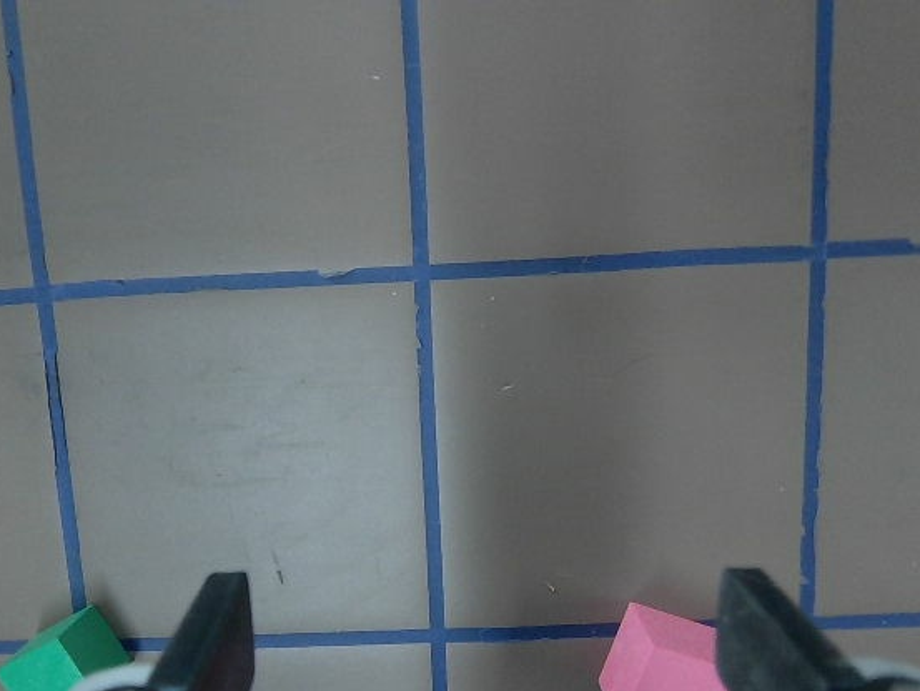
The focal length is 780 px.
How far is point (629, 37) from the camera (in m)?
0.449
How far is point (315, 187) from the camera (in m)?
0.471
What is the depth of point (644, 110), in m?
0.456
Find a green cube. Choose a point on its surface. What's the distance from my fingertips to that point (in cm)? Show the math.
Where the fingertips would meet: at (483, 586), depth ≈ 15.9 cm
Green cube: at (75, 648), depth ≈ 48.8 cm
Forward = object depth - fingertip depth = 48.8 - 15.9 = 32.9 cm
Right of the fingertips ≈ -23.3 cm
Down from the fingertips ≈ 11.9 cm
Straight-line distance = √(forward² + right² + down²) = √(32.9² + (-23.3)² + 11.9²) = 42.0 cm
